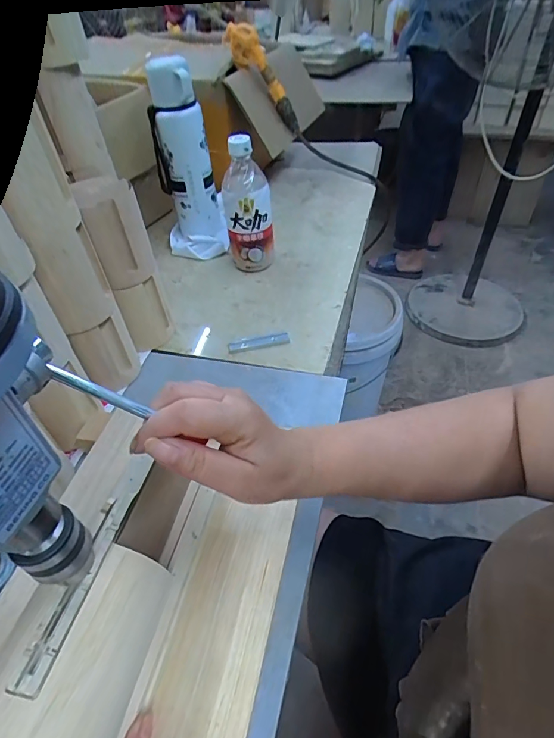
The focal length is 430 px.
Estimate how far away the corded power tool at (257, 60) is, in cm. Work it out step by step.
Edge pixels: (239, 22), (293, 135)
Real size across the view ≈ 21.4 cm
Apparent size = √((293 - 239)² + (135 - 22)²) = 125 px
Distance = focal length · real size / apparent size = 430 · 21.4 / 125 = 73.6 cm
